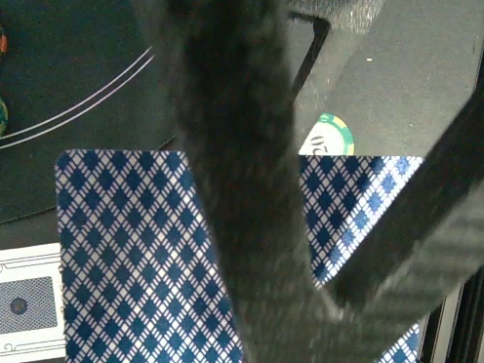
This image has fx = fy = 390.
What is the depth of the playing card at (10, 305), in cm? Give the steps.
True size ≈ 6.3 cm
Edge pixels: (5, 251), (17, 362)
Size in the image = √((17 − 5)² + (362 − 251)²) = 112 px
Depth = focal length × true size / size in the image = 390 × 6.3 / 112 = 21.9 cm
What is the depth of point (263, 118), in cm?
3.3
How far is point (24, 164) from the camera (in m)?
0.23
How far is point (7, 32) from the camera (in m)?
0.24
